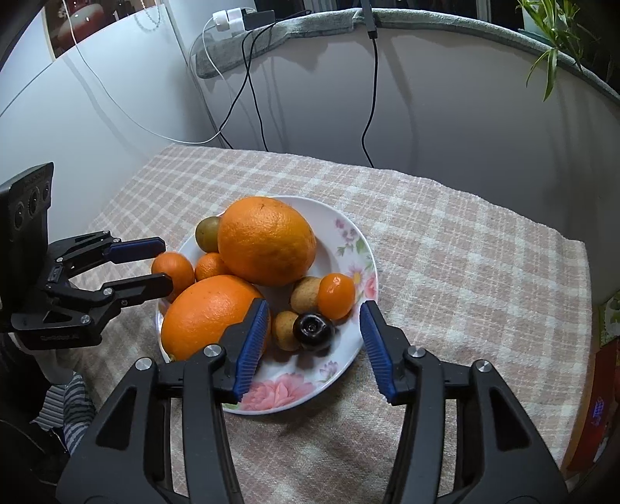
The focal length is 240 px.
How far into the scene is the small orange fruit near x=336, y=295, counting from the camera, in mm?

139mm

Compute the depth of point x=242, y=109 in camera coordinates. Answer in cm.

49.4cm

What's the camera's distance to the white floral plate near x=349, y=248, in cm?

17.4cm

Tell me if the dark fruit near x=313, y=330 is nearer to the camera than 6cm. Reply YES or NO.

NO

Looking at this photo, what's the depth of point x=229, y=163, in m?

0.341m

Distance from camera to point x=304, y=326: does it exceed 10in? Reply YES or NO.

NO

